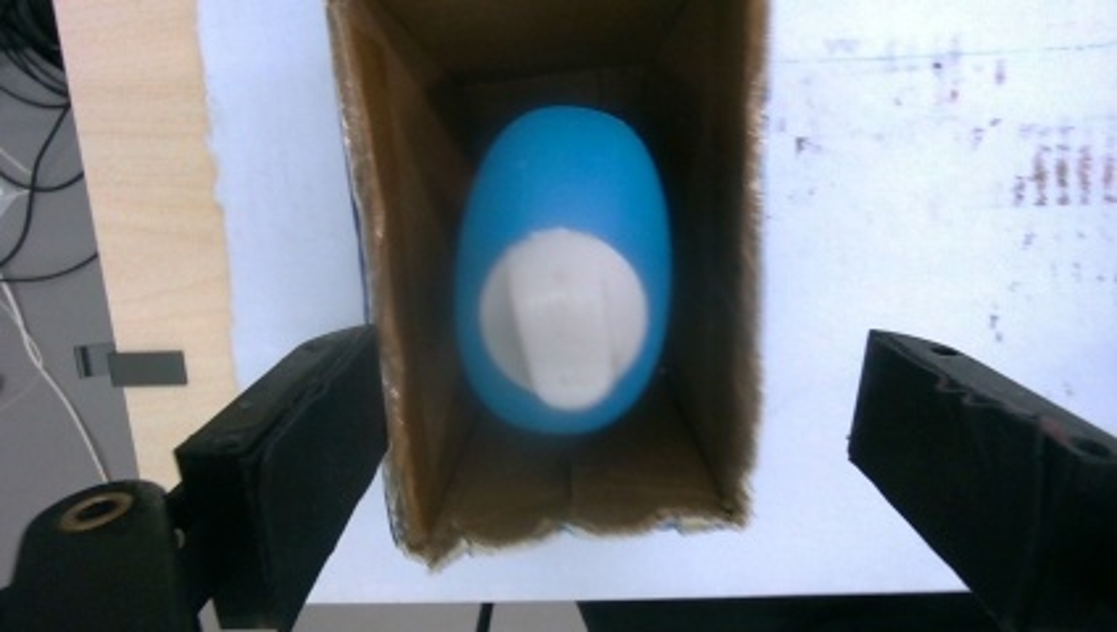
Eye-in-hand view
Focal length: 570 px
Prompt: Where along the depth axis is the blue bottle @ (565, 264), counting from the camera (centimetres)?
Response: I'd estimate 10.6 centimetres.

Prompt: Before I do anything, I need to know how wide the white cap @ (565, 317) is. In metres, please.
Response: 0.033 metres or so.

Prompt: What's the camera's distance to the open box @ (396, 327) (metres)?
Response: 0.148 metres from the camera.

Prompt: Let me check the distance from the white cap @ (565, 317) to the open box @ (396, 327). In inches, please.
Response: Best guess: 2.4 inches.

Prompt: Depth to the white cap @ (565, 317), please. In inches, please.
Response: Close to 4.1 inches.

